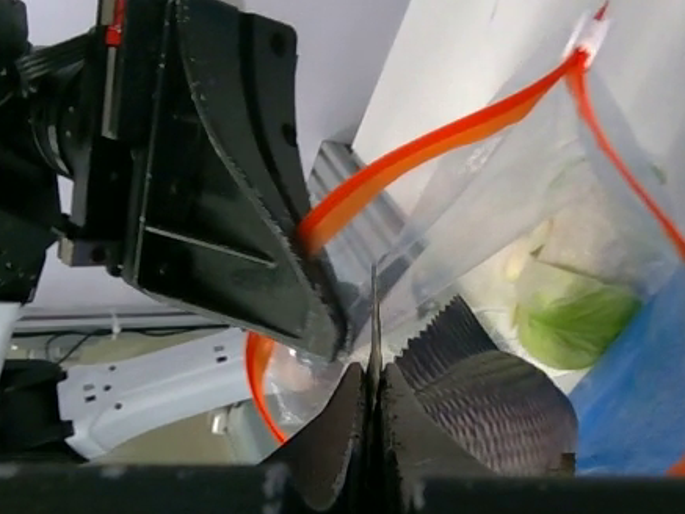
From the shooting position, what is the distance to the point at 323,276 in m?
0.205

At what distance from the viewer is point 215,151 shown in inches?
8.53

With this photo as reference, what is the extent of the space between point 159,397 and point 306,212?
0.335m

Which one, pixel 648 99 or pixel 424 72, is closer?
pixel 648 99

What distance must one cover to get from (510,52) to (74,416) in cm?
46.5

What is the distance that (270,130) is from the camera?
0.219 meters

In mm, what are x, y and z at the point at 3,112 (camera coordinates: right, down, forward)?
(-137, -58, 251)

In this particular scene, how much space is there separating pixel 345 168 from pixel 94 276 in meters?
0.339

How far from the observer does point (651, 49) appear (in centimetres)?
40.6

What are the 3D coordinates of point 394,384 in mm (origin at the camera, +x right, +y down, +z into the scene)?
(10, 25, 118)

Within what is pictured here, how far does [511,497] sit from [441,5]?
2.027ft

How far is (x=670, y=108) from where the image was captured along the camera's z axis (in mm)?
394

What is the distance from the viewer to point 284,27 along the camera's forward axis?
232mm

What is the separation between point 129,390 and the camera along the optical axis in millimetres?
493

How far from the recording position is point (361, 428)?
9.6cm

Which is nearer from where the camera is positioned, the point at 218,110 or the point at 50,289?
the point at 218,110

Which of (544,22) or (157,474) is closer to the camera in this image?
(157,474)
